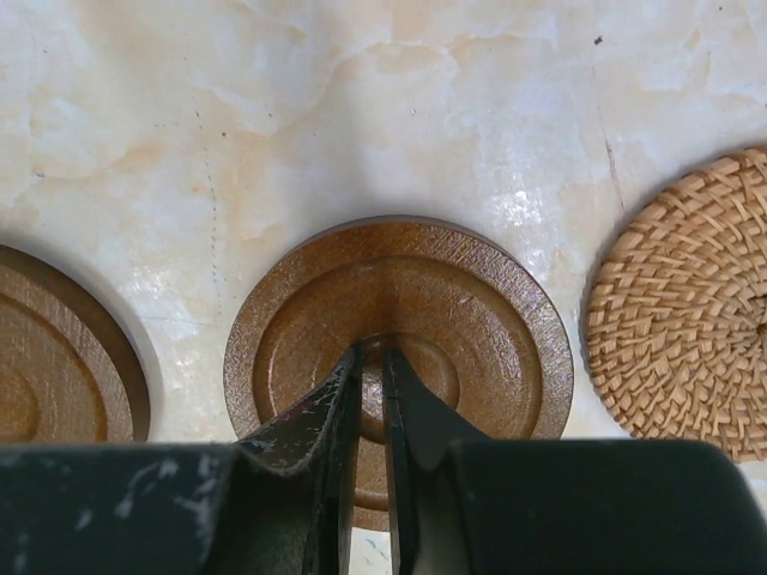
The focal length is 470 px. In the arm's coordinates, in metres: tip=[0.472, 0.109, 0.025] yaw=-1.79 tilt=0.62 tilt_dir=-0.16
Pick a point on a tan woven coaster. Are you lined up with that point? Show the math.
Tan woven coaster: at (677, 306)
Where the gripper would land if it went straight down: (371, 355)
Gap right in the image ~ 0.093 m
Gap up in the image ~ 0.018 m
Image right, in the arm's axes = (cos(yaw), sin(yaw)) = (cos(-1.79), sin(-1.79)) = (-0.217, -0.976)
Image up, in the arm's axes = (-sin(yaw), cos(yaw)) = (0.976, -0.217)
Move = gap right * image right + gap up * image up = 0.093 * (-0.217, -0.976) + 0.018 * (0.976, -0.217) = (-0.003, -0.095) m
Target = tip + move = (0.472, 0.109) + (-0.003, -0.095) = (0.469, 0.014) m
Distance to move = sqrt((-0.003)**2 + (-0.095)**2) = 0.095 m
Lined up (within 0.02 m)? 0.095 >= 0.02, so no
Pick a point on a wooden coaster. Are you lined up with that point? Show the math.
Wooden coaster: at (70, 370)
Where the gripper would land if it went straight down: (371, 355)
Gap right in the image ~ -0.097 m
Gap up in the image ~ -0.005 m
Image right, in the arm's axes = (cos(yaw), sin(yaw)) = (cos(-1.79), sin(-1.79)) = (-0.217, -0.976)
Image up, in the arm's axes = (-sin(yaw), cos(yaw)) = (0.976, -0.217)
Move = gap right * image right + gap up * image up = -0.097 * (-0.217, -0.976) + (-0.005) * (0.976, -0.217) = (0.016, 0.096) m
Target = tip + move = (0.472, 0.109) + (0.016, 0.096) = (0.488, 0.205) m
Distance to move = sqrt(0.016**2 + 0.096**2) = 0.097 m
Lined up (within 0.02 m)? 0.097 >= 0.02, so no
